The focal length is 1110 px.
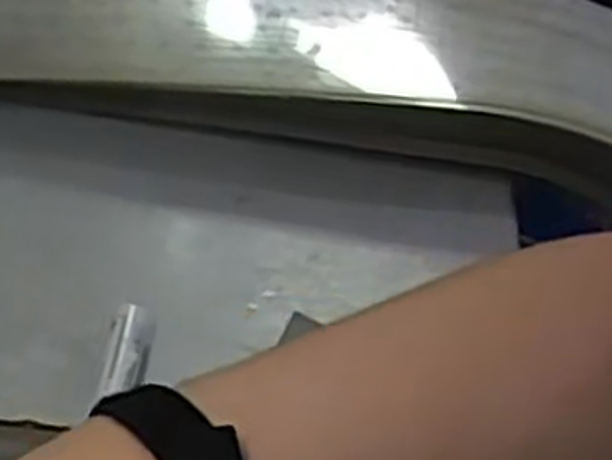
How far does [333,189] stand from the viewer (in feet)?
1.852

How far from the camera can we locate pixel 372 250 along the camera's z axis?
0.532 metres

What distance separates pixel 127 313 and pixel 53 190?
0.119m

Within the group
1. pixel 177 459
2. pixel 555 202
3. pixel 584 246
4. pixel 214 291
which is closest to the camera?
pixel 177 459

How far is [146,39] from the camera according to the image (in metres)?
0.587

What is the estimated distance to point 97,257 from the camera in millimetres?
512

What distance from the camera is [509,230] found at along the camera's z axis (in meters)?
0.551

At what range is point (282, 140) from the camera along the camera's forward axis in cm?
58.0

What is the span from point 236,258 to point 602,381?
199 millimetres

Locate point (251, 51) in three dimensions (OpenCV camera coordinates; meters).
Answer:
(-0.028, -0.092, 0.571)

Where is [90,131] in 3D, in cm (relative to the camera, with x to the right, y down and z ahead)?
(-11.7, -5.3, 59.5)

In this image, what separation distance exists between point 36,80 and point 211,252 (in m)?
0.137

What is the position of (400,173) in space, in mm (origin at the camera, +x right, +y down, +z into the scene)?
(48, -29, 571)

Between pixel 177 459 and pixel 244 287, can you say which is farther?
pixel 244 287

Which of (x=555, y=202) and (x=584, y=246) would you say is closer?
(x=584, y=246)

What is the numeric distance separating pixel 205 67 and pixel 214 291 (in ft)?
0.409

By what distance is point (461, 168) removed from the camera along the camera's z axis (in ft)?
1.852

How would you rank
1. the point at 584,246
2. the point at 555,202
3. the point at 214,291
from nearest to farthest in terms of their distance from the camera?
1. the point at 584,246
2. the point at 214,291
3. the point at 555,202

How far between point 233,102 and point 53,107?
0.357 feet

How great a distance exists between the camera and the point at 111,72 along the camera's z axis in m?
0.562

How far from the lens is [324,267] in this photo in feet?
1.702

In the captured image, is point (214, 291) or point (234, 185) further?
point (234, 185)

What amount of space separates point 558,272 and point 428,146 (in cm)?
18.1
